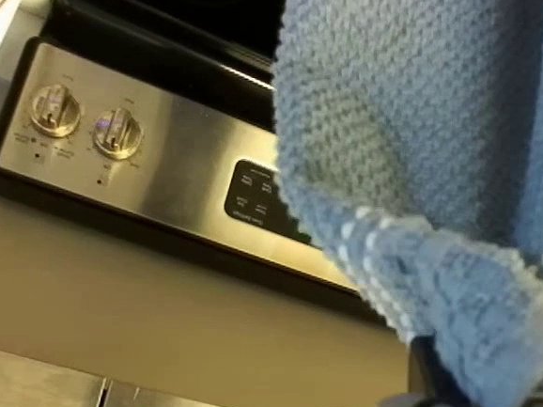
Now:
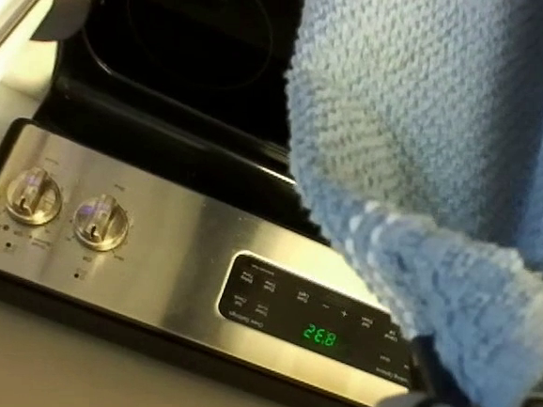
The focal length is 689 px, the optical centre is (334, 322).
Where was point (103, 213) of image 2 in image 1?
[120, 126]
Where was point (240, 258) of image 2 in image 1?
[239, 163]
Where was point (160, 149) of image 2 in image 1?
[158, 63]
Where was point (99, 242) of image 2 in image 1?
[117, 152]
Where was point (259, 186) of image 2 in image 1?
[252, 97]
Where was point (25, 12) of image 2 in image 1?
out of view
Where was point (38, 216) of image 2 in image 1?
[62, 129]
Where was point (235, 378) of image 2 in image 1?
[241, 270]
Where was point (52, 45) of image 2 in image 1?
out of view
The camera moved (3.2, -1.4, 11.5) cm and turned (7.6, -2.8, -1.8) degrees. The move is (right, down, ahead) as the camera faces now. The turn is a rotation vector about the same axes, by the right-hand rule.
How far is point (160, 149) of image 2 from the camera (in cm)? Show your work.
Match in image 1: (158, 63)
Lens distortion: small
With the camera's turn undone = (158, 63) rotated by (-7.6, 2.8, 1.8) degrees = (206, 161)
Shift in x = 206 - 160 = 46 px
Pixels from centre = 206 - 334 = -128 px
Depth = (focal length * move right - pixels from centre * move ahead) / shift = (689 * 3.2 - (-128) * 11.5) / 46 = (2204.8 - (-1472)) / 46 = 3676.8 / 46 = 79.9 cm
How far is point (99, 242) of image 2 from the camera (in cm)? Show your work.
Match in image 1: (117, 152)
Lens distortion: small
With the camera's turn undone = (117, 152) rotated by (-7.6, 2.8, 1.8) degrees = (162, 242)
Shift in x = 162 - 99 = 63 px
Pixels from centre = 162 - 334 = -172 px
Depth = (focal length * move right - pixels from centre * move ahead) / shift = (689 * 3.2 - (-172) * 11.5) / 63 = (2204.8 - (-1978)) / 63 = 4182.8 / 63 = 66.4 cm
